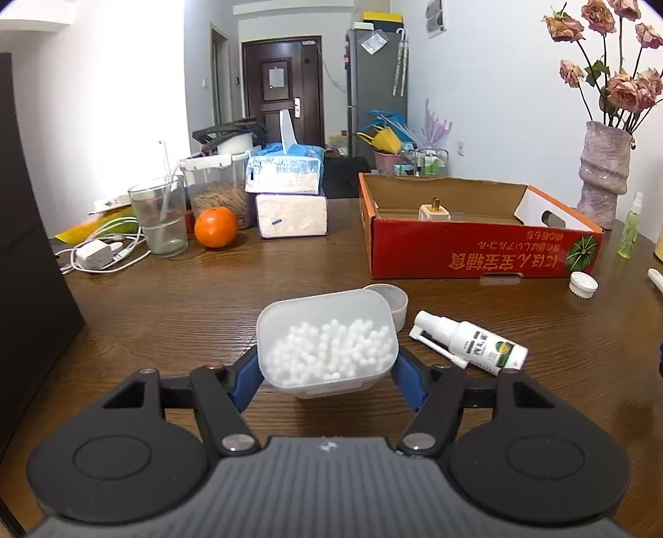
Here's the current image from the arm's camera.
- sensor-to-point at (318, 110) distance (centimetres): 408
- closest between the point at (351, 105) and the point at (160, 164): point at (160, 164)
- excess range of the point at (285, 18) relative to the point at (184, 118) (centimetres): 113
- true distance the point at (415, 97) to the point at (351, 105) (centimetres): 64
